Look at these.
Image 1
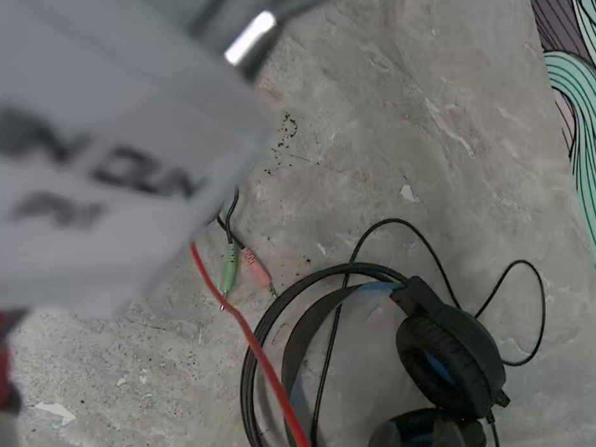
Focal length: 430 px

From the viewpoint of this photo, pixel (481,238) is 48.5 cm away.
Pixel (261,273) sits 38.9 cm from the camera.
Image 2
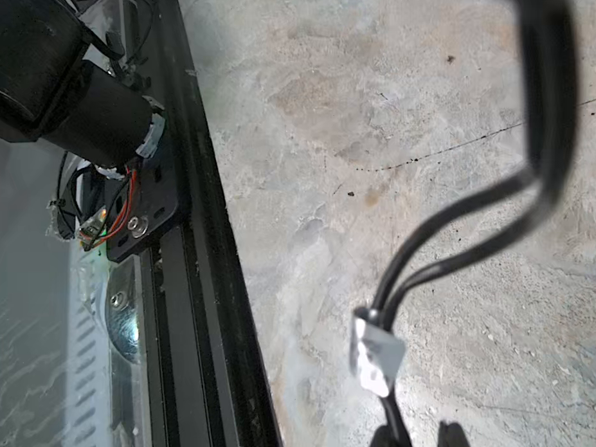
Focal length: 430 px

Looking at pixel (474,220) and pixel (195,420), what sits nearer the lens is pixel (474,220).
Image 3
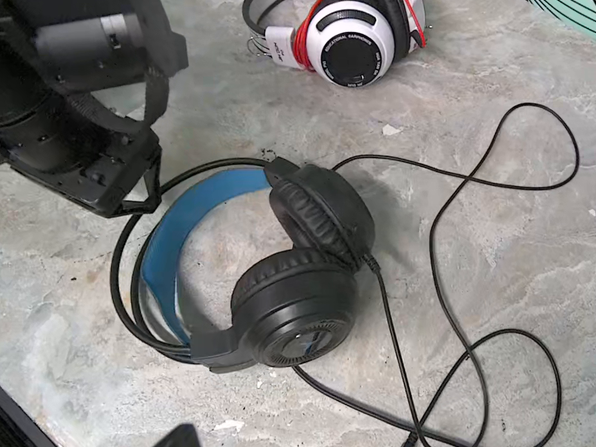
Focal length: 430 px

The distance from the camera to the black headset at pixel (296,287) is 32.0 cm.
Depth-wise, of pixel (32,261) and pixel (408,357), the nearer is pixel (408,357).
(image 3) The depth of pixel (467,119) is 49.0 cm.
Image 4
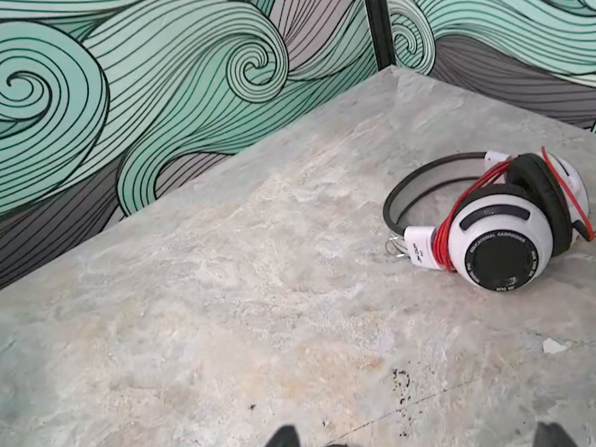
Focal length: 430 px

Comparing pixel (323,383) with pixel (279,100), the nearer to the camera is pixel (323,383).
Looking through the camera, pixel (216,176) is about 72.6 cm away.
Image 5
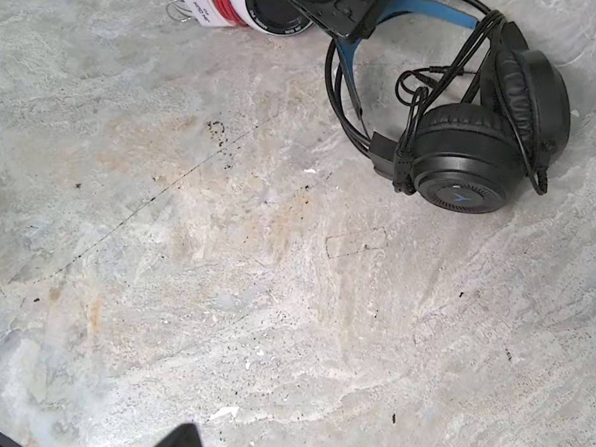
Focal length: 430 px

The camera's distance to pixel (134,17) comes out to 55.0 cm.
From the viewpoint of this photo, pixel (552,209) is 35.7 cm away.
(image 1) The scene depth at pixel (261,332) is 37.8 cm.
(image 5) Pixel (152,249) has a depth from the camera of 44.5 cm.
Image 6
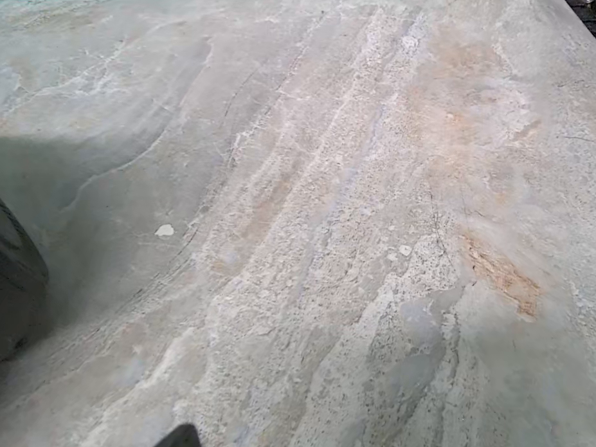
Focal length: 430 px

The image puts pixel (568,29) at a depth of 31.5 cm.
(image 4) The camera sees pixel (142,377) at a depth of 49.4 cm.
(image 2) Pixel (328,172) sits 28.5 cm from the camera.
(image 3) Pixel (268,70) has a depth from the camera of 55.7 cm.
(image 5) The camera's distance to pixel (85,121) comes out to 51.4 cm.
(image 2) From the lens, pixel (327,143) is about 29.5 cm away.
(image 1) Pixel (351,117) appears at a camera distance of 43.5 cm.
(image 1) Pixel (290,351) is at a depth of 38.2 cm.
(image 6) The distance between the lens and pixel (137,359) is 20.9 cm.
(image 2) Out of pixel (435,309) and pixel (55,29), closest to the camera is pixel (435,309).
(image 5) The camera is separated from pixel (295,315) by 39.0 cm.
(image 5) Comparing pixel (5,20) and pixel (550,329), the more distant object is pixel (5,20).
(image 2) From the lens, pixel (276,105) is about 34.1 cm away.
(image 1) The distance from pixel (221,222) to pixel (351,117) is 15.9 cm.
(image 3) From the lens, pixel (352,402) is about 38.5 cm away.
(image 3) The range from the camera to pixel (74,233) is 49.3 cm.
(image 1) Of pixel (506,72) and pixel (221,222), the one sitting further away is pixel (506,72).
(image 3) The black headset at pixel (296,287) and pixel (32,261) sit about 28.9 cm from each other.
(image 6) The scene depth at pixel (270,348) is 20.0 cm.
